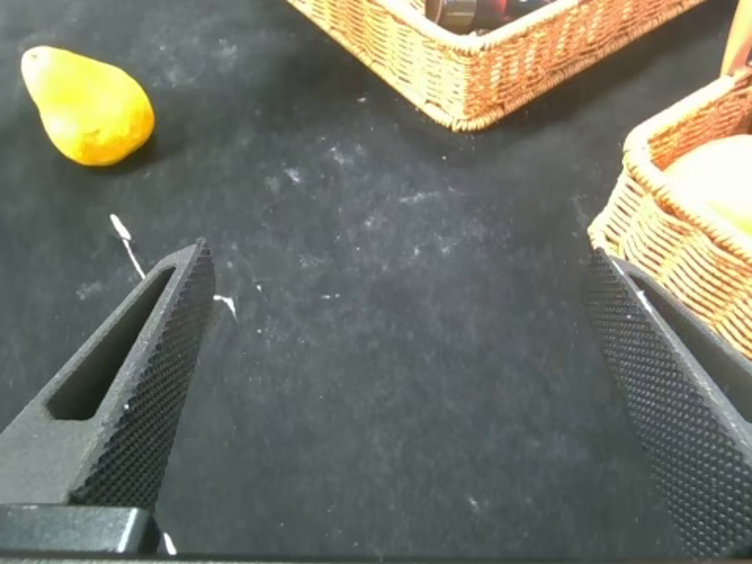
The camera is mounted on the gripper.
The bumpy yellow fruit at (97, 112) measures seven centimetres across.
The direct distance between the large yellow fruit at (744, 173) and the bumpy yellow fruit at (97, 112) works out to thirty-seven centimetres.
Of the bumpy yellow fruit at (97, 112) and the large yellow fruit at (744, 173), the shallower in depth is the large yellow fruit.
